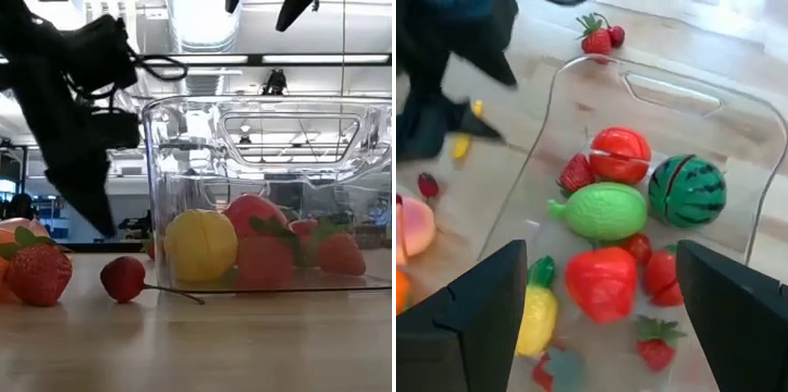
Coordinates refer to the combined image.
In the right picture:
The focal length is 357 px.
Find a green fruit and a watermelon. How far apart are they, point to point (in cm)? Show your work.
Green fruit: at (602, 210), depth ≈ 28.3 cm
Watermelon: at (688, 191), depth ≈ 26.4 cm
Offset in the image plane ≈ 6.4 cm
Depth offset = 28.3 - 26.4 = 1.9 cm
Straight-line distance = √(offset in the image plane² + depth offset²) = √(6.4² + 1.9²) = 6.7 cm
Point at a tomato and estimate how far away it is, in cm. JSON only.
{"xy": [619, 153], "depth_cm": 29.8}
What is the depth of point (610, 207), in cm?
28.3
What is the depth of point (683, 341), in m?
0.290
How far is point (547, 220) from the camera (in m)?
0.332
